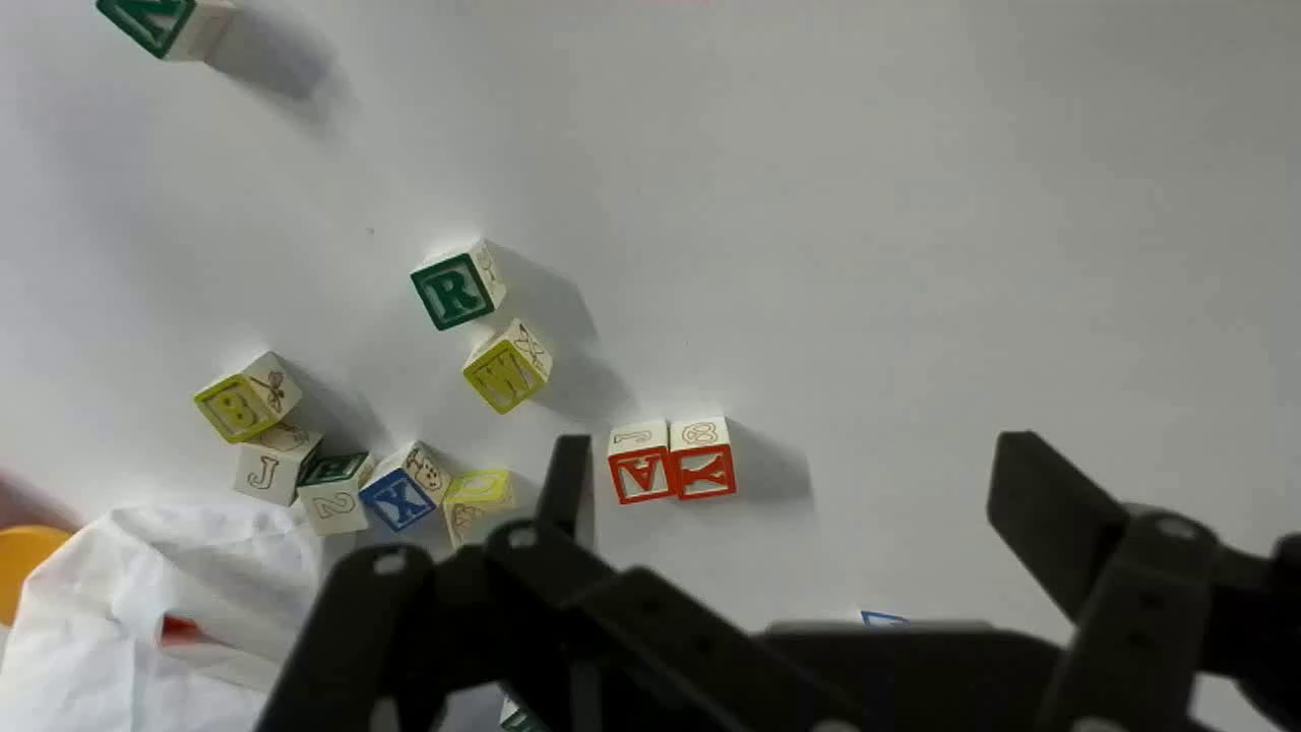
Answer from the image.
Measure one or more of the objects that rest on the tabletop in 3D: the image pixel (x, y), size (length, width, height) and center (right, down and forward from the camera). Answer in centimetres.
1. alphabet block: [455, 288]; [3.4, 3.3, 2.9]; [-8.9, -4.1, 35.5] cm
2. alphabet block: [510, 367]; [3.3, 3.2, 2.9]; [-7.0, -0.2, 37.2] cm
3. alphabet block: [242, 406]; [3.3, 3.0, 3.4]; [-19.9, 1.4, 37.7] cm
4. alphabet block: [270, 466]; [3.2, 3.1, 3.4]; [-19.2, 4.8, 39.2] cm
5. alphabet block: [700, 461]; [3.4, 3.1, 2.6]; [2.7, 4.8, 39.7] cm

